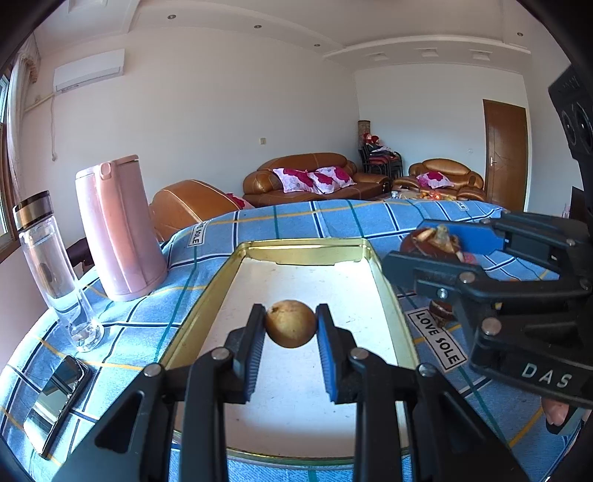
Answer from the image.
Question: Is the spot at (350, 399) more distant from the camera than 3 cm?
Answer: yes

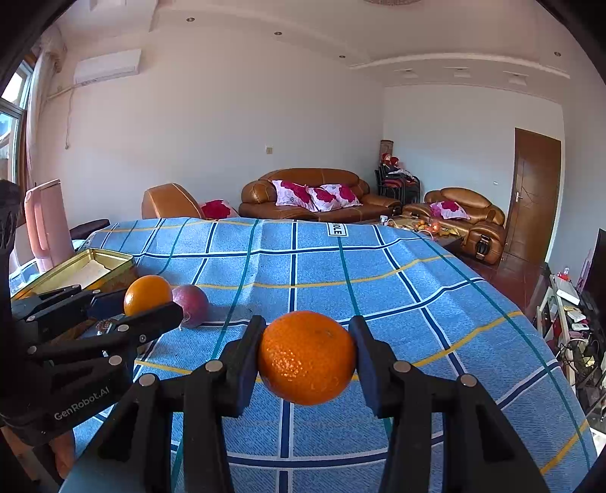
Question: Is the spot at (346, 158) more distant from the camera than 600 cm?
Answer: no

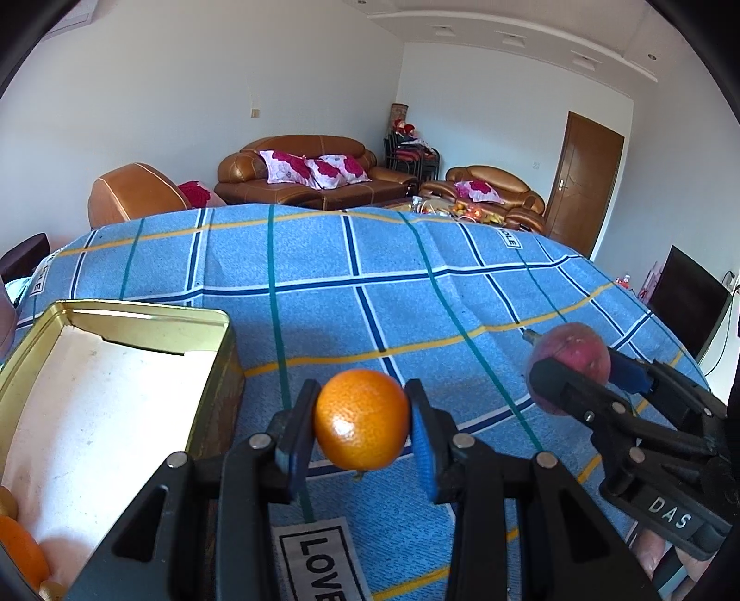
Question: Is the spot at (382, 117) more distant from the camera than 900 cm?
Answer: no

